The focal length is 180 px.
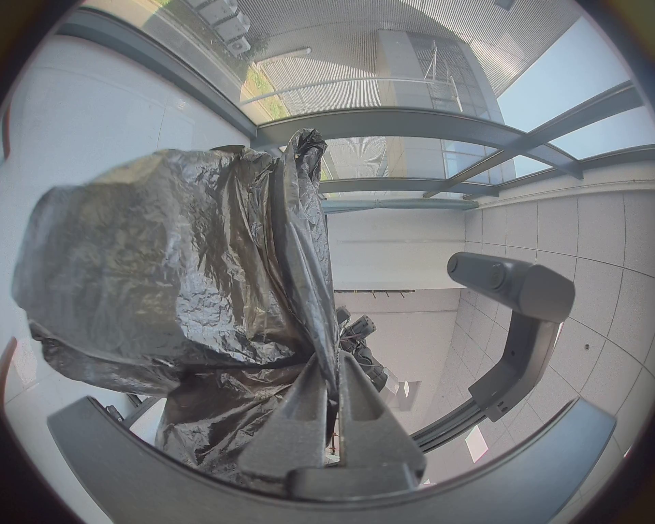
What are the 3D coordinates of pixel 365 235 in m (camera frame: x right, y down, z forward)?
(0.525, -0.361, 2.382)

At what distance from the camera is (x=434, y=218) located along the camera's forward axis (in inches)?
90.33

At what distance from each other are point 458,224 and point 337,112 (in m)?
2.407

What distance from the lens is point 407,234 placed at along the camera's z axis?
233.0 centimetres

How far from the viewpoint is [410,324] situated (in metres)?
2.967

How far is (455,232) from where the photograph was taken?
2279 mm

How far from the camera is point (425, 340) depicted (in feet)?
9.651

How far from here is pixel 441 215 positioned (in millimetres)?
2262

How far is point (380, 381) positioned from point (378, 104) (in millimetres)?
1247

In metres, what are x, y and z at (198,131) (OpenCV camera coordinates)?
(-0.555, -0.565, 0.547)

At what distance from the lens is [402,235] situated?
235.3 cm

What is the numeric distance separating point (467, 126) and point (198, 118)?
1361 mm

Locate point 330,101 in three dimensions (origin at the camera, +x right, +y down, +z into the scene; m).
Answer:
(0.016, -0.854, 0.742)

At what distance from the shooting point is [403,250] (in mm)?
2338

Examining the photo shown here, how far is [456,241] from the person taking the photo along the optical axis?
2.261 metres

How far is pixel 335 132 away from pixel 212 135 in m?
0.635
